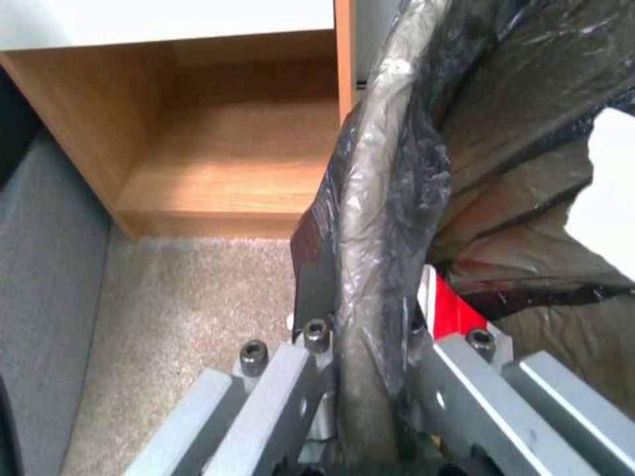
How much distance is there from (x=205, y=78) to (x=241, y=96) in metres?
0.091

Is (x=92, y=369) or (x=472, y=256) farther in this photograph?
(x=92, y=369)

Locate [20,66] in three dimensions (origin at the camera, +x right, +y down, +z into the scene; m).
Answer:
(-0.336, -0.148, 0.362)

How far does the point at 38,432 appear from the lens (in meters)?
0.384

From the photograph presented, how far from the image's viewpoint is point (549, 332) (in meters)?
0.276

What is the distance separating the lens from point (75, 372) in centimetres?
44.3

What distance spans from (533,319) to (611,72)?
177 millimetres

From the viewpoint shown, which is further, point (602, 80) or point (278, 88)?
point (278, 88)

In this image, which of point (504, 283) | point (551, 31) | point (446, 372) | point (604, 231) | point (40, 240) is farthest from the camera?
point (40, 240)

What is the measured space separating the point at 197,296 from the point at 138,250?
13.4 centimetres

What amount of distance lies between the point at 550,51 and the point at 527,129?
0.135 feet

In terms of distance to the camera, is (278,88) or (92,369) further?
(278,88)

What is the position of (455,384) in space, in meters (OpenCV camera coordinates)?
(0.036, 0.028, 0.085)

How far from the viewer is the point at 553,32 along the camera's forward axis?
0.167 meters

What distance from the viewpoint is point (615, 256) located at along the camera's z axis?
23.2 centimetres

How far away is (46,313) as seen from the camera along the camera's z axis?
408mm

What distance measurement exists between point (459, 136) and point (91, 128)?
486mm

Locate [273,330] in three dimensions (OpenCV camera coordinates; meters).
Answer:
(-0.063, 0.098, 0.473)

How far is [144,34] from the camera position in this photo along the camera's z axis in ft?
1.082

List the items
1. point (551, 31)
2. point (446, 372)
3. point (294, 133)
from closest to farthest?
point (446, 372), point (551, 31), point (294, 133)

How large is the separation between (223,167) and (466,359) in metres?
0.489

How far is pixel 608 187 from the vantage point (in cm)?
21.0

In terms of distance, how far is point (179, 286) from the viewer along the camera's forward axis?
1.681 ft
